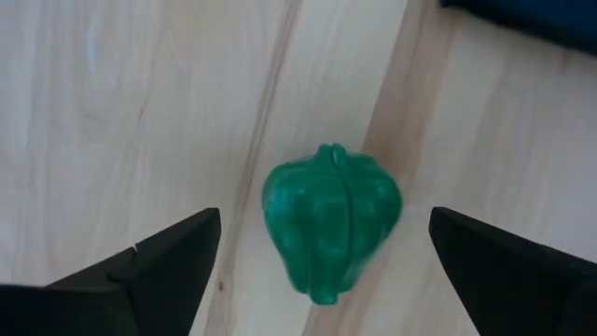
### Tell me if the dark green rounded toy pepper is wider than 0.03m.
Yes.

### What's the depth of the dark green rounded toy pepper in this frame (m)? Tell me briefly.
The depth of the dark green rounded toy pepper is 0.111m.

